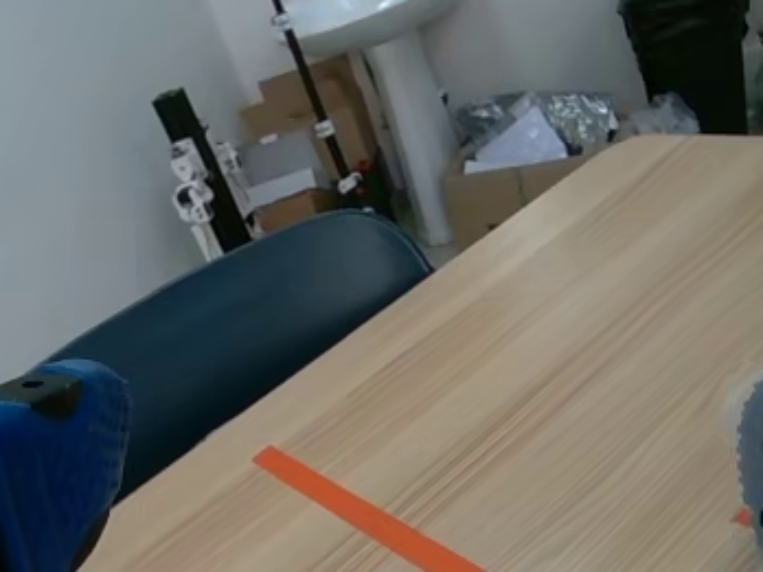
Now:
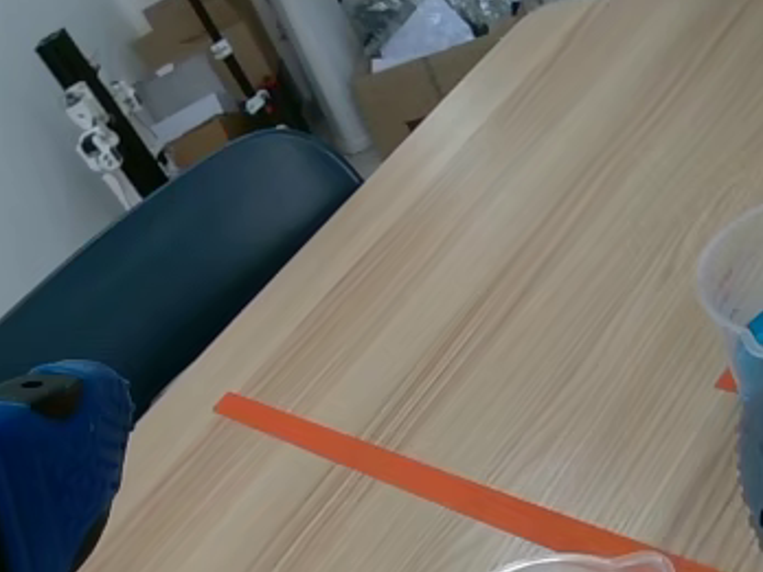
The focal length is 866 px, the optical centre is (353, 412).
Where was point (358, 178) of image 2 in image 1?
[429, 267]
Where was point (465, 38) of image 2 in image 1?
[559, 155]
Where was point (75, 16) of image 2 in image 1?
[194, 78]
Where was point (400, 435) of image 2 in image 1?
[423, 513]
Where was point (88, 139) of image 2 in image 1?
[185, 191]
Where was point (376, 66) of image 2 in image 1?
[468, 168]
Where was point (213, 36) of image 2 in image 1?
[319, 115]
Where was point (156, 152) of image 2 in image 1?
[246, 213]
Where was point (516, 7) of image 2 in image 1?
[612, 135]
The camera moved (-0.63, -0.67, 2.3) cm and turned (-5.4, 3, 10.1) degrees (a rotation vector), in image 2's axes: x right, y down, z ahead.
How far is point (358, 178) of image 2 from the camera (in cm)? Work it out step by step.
Match in image 1: (429, 267)
Lens distortion: small
Without the rotation = (429, 267) rotated by (5.4, -3, -10.1) degrees = (350, 175)
Disparity in x = 350 − 358 = -8 px, too small to triangulate
Estimated depth ≈ 75.6 cm
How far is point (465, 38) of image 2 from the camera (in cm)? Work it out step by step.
Match in image 1: (559, 155)
Lens distortion: small
Without the rotation = (559, 155) rotated by (5.4, -3, -10.1) degrees = (462, 37)
Disparity in x = 462 − 465 = -3 px, too small to triangulate
Estimated depth ≈ 216.3 cm
